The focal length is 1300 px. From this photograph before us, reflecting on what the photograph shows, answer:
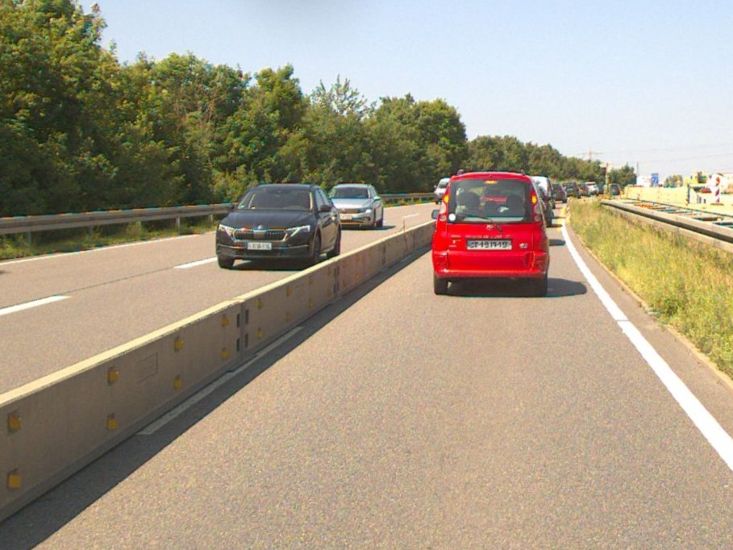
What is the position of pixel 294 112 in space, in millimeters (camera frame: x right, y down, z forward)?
(-4275, -9283, 78835)

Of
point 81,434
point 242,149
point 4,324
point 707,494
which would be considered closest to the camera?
point 707,494

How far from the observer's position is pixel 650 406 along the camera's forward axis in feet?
29.7

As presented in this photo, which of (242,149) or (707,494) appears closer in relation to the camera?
(707,494)

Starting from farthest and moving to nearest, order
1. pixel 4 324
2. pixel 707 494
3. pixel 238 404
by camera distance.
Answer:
pixel 4 324 > pixel 238 404 > pixel 707 494

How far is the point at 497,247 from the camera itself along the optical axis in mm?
17766

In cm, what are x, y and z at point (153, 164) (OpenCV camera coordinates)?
(-713, -357, 4502)

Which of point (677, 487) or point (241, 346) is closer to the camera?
point (677, 487)

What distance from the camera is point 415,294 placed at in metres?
18.1

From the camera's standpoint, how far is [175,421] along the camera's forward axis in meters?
8.79

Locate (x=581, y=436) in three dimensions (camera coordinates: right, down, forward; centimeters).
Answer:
(132, 95, 796)

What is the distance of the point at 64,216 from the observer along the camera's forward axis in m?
30.8

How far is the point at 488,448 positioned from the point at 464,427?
62cm

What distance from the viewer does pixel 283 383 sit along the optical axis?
405 inches

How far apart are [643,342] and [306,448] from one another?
18.8 feet

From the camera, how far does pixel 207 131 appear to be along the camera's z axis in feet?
213

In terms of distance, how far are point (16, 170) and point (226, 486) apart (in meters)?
26.5

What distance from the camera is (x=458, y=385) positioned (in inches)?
401

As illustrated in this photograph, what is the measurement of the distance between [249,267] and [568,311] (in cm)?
952

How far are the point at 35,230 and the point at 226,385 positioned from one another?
20.0 meters

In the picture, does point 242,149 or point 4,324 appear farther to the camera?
point 242,149

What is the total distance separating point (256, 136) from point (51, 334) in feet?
172

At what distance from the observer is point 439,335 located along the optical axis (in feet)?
43.8
